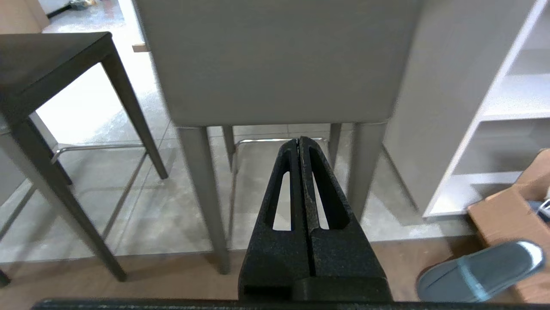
(1) Tell me how far into the scene the point at (369, 201) sits, measured from the camera. (in m) Leave out the unit.
Solution: 0.991
(2) Can you tell how far the point at (496, 273) is from the camera, in m? Leave out the unit.
Solution: 0.636
(3) Find the distance between the point at (399, 289) and the camera. (in m) Leave out the unit.
Solution: 0.759
(4) Depth reading at the point at (489, 22), in m? Leave out the unit.
Solution: 0.536
(5) i need the depth for the point at (71, 205)
(in m) Leave out the unit.
Solution: 0.604
(6) If you measured straight from the point at (101, 247) to the point at (461, 149) with a ruler, what would you get, in m? Leave out the unit.
Solution: 0.914
(7) the camera and the point at (101, 247) more than 0.3 meters apart?
Solution: Yes.
